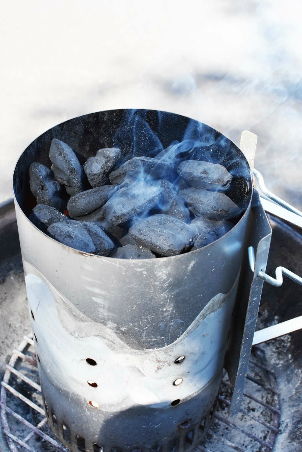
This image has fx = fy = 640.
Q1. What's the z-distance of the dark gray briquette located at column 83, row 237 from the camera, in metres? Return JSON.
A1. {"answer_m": 0.463}

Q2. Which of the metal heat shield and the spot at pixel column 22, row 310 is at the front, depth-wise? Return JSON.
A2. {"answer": "metal heat shield"}

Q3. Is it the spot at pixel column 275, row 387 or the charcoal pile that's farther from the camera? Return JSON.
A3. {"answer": "spot at pixel column 275, row 387"}

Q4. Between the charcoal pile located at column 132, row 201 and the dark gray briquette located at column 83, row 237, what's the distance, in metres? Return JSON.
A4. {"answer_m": 0.055}

